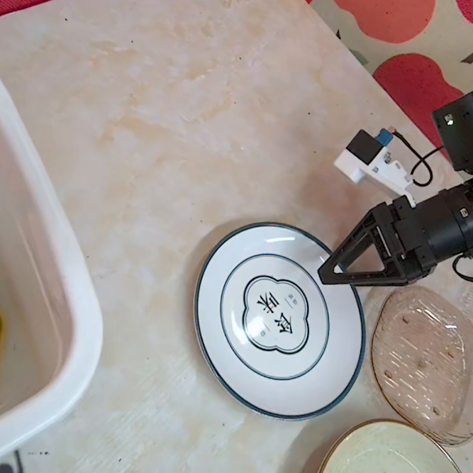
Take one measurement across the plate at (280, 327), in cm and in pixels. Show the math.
Real size ≈ 18.0 cm
Opposite edges: (225, 239), (332, 405)
Size in the image = √((332 − 225)² + (405 − 239)²) = 197 px
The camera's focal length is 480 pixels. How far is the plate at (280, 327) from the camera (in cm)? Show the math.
Distance from the camera = focal length × real size / size in the image = 480 × 18.0 / 197 = 43.9 cm
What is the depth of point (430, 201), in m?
0.442
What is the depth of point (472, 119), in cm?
41.3
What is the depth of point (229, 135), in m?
0.549
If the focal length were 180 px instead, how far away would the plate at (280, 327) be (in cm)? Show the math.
Distance from the camera = focal length × real size / size in the image = 180 × 18.0 / 197 = 16.4 cm
